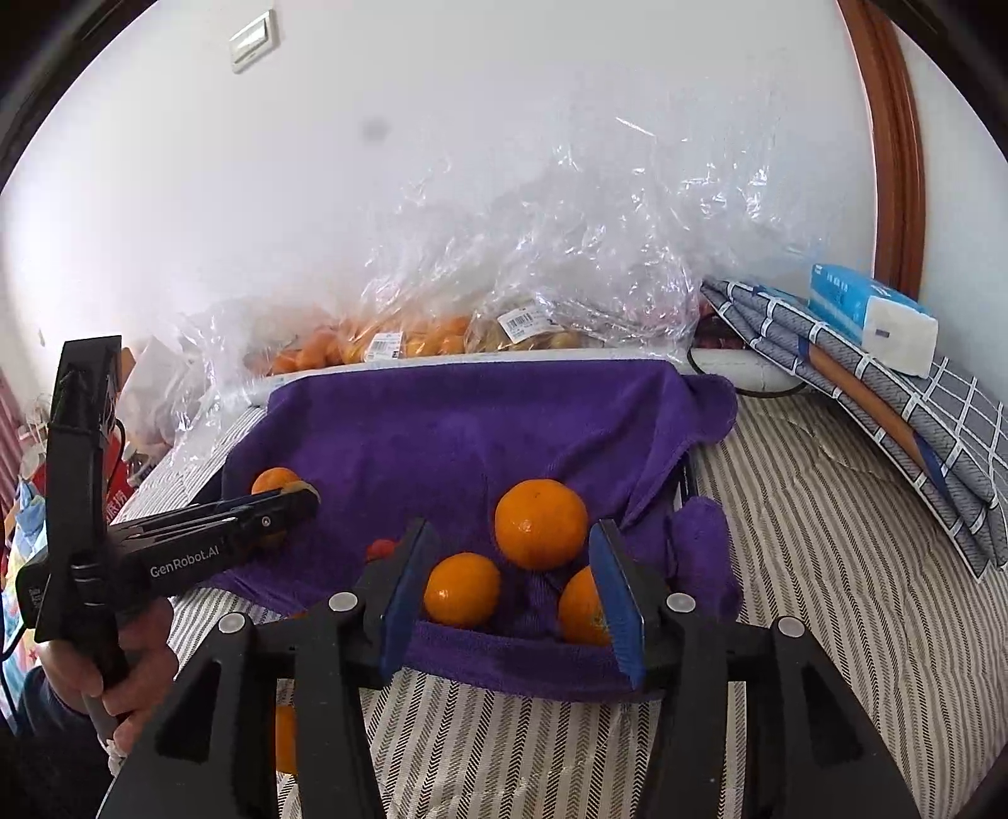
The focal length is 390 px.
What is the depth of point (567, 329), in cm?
34.7
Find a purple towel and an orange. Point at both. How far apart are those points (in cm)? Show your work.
Purple towel: pixel (400, 445), depth ≈ 27.9 cm
Orange: pixel (540, 518), depth ≈ 16.1 cm
Gap across the image ≈ 9.7 cm
Depth gap = 27.9 - 16.1 = 11.8 cm
Straight-line distance = √(gap across the image² + depth gap²) = √(9.7² + 11.8²) = 15.3 cm
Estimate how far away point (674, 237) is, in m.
0.24
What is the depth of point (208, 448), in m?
0.35
